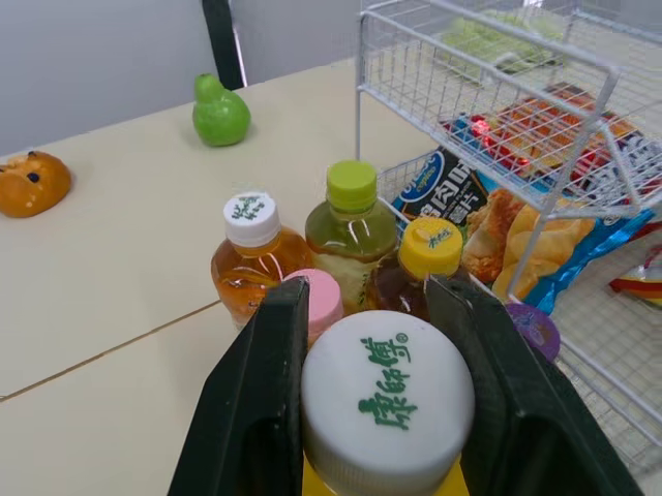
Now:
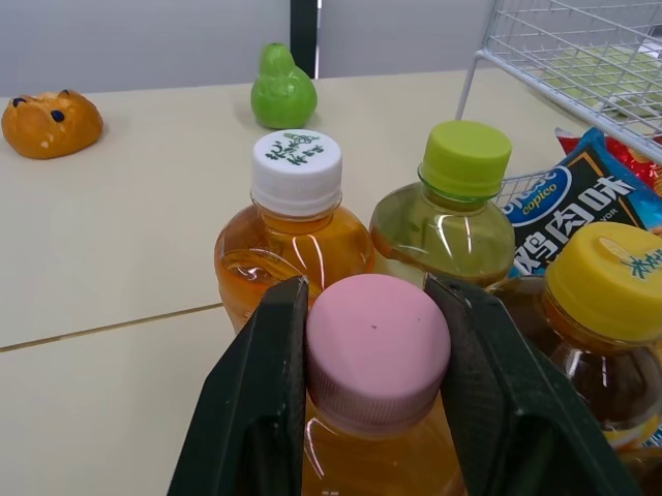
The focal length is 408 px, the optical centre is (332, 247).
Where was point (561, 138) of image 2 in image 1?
[441, 123]
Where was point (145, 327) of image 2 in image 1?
[163, 332]
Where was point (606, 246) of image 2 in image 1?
[418, 233]
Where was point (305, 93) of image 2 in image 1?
[239, 112]
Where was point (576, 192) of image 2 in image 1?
[447, 172]
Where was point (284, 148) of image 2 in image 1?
[241, 209]
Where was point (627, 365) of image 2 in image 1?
hidden
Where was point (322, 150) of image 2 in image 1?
[263, 205]
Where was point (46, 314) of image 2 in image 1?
[85, 340]
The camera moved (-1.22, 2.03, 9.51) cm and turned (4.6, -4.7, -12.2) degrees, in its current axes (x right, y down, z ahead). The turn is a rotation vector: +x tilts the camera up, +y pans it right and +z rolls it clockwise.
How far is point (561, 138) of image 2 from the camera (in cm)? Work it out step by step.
In image 1: (441, 123)
Lens distortion: small
With the camera's turn undone = (441, 123) rotated by (-4.6, 4.7, 12.2) degrees = (496, 184)
Shift in x = 496 - 561 = -65 px
Pixels from centre = 496 - 332 = 164 px
Depth = (focal length * move right - pixels from centre * move ahead) / shift = (408 * (-1.22) - 164 * 9.51) / (-65) = (-497.76 - 1559.64) / (-65) = -2057.4 / (-65) = 31.7 cm
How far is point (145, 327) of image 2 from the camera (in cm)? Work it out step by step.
In image 1: (163, 332)
Lens distortion: small
With the camera's turn undone = (163, 332) rotated by (-4.6, 4.7, 12.2) degrees = (181, 329)
Shift in x = 181 - 145 = 36 px
Pixels from centre = 181 - 332 = -151 px
Depth = (focal length * move right - pixels from centre * move ahead) / shift = (408 * (-1.22) - (-151) * 9.51) / 36 = (-497.76 - (-1436.01)) / 36 = 938.25 / 36 = 26.1 cm
